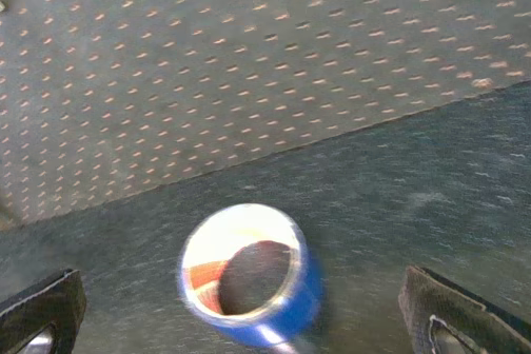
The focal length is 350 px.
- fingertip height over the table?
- Approximately 16.2 cm
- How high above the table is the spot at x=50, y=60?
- Approximately 16.6 cm
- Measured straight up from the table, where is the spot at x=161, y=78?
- Approximately 11.6 cm
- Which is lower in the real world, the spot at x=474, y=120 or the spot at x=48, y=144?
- The spot at x=474, y=120
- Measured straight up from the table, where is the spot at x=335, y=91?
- Approximately 4.8 cm
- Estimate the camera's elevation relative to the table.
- Approximately 25.0 cm
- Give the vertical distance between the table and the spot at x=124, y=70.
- Approximately 13.4 cm
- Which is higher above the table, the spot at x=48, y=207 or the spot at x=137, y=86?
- The spot at x=137, y=86
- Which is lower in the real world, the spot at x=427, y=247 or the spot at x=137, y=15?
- The spot at x=427, y=247
